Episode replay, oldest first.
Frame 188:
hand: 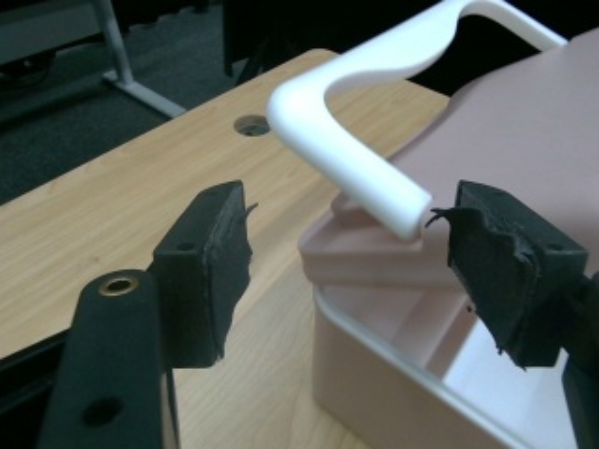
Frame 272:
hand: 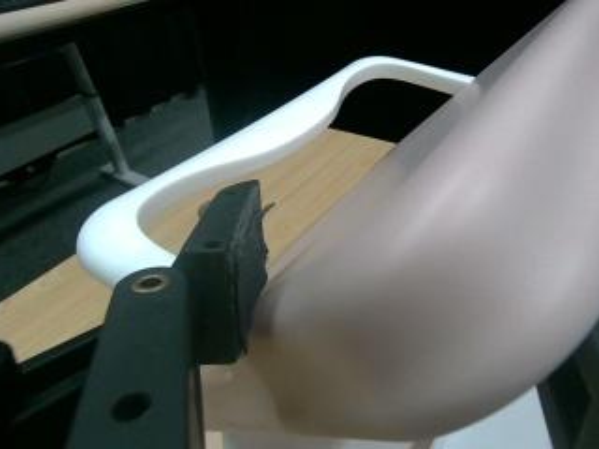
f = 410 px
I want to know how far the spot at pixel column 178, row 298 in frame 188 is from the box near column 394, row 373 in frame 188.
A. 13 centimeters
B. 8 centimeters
A
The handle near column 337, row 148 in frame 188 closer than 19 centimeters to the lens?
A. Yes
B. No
A
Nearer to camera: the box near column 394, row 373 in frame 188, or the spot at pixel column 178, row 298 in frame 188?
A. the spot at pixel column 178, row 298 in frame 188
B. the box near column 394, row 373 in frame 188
A
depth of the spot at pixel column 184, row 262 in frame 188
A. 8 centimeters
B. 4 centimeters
A
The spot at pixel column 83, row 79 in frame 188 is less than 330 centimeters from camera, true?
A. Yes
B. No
A
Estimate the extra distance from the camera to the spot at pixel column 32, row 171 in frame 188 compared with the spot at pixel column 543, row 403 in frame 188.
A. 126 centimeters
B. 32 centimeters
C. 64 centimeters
A
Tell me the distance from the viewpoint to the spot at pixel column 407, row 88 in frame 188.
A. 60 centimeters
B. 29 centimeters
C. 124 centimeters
A
